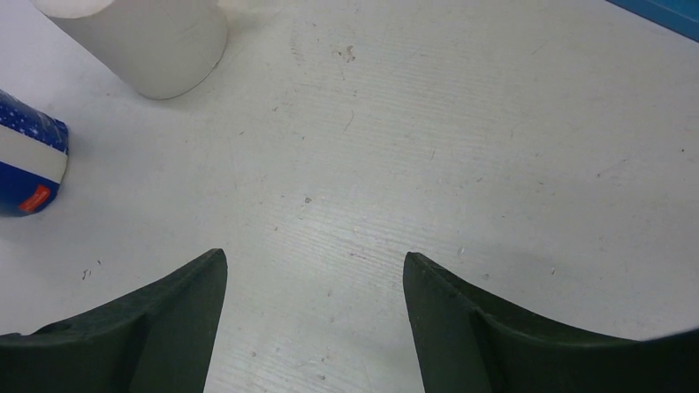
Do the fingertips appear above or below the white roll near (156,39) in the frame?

The fingertips appear below the white roll near (156,39) in the frame.

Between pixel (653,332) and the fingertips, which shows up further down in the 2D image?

Pixel (653,332) is further down in the 2D image.

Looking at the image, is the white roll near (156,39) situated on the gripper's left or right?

Confirmed: left.

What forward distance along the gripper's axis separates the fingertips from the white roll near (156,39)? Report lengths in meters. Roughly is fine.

The white roll near (156,39): 0.21 meters.

